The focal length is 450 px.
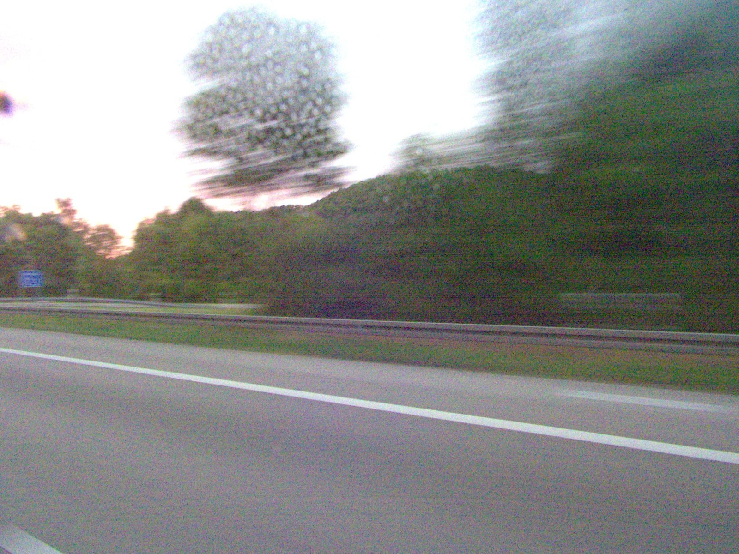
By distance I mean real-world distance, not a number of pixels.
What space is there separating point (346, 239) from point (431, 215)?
3.23 metres

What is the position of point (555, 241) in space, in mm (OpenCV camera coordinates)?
(4754, -862, 11942)

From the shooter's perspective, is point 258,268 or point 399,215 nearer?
point 399,215

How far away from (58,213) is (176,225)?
23.4 meters

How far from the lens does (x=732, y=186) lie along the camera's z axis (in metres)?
10.7

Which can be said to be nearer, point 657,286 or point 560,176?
point 657,286

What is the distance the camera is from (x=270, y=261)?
53.7 ft

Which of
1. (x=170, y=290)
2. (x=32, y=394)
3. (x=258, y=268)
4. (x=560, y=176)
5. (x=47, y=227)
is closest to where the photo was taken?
(x=32, y=394)

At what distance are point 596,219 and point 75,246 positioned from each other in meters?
60.9

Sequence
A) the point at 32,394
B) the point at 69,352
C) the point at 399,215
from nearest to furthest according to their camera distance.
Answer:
the point at 32,394
the point at 69,352
the point at 399,215

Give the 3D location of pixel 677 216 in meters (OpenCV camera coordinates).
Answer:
(7.86, -1.48, 12.08)

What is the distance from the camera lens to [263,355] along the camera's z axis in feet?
33.1

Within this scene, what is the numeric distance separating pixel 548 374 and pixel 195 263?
168 feet

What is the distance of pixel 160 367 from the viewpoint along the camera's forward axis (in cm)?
853

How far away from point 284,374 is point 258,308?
9356mm

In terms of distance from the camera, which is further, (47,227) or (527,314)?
(47,227)

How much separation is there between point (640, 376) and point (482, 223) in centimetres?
603

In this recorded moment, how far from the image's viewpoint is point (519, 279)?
40.7 ft

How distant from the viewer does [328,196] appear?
1981 centimetres

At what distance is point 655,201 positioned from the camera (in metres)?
11.4

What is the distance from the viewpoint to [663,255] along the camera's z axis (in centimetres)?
1130

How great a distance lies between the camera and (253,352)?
1047 centimetres

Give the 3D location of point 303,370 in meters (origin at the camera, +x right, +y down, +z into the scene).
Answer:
(-1.22, 1.66, 8.21)
